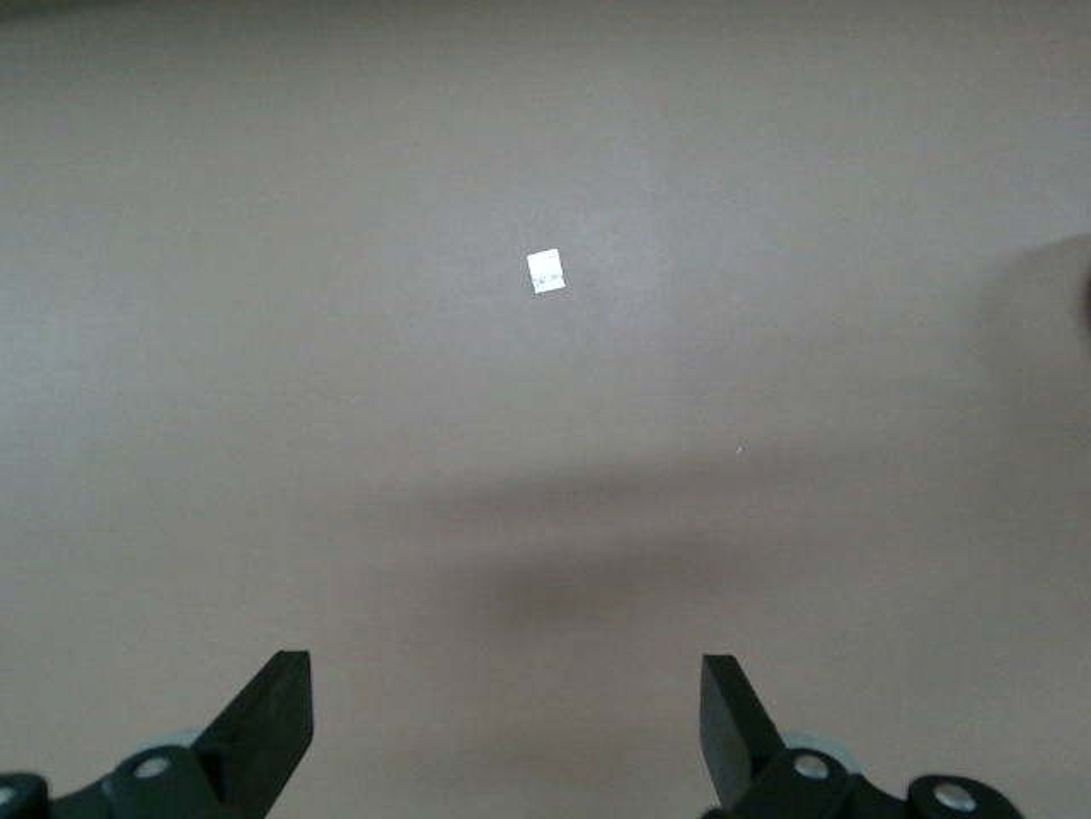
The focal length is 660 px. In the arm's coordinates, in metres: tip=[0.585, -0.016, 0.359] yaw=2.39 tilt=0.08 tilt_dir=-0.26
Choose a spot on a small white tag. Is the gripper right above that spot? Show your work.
Small white tag: at (548, 273)
Going straight down, the gripper lands at: (571, 436)
Error right in the image ≈ -0.016 m
Error up in the image ≈ 0.129 m
Image right, in the arm's axes = (cos(yaw), sin(yaw)) = (cos(2.39), sin(2.39)) = (-0.731, 0.683)
Image up, in the arm's axes = (-sin(yaw), cos(yaw)) = (-0.683, -0.731)
Move = error right × image right + error up × image up = -0.016 × (-0.731, 0.683) + 0.129 × (-0.683, -0.731) = (-0.076, -0.105) m
Target = tip + move = (0.585, -0.016) + (-0.076, -0.105) = (0.509, -0.121) m
Length of the move = √((-0.076)² + (-0.105)²) = 0.130 m
Lined up (within 0.02 m)? 0.130 ≥ 0.02, so no
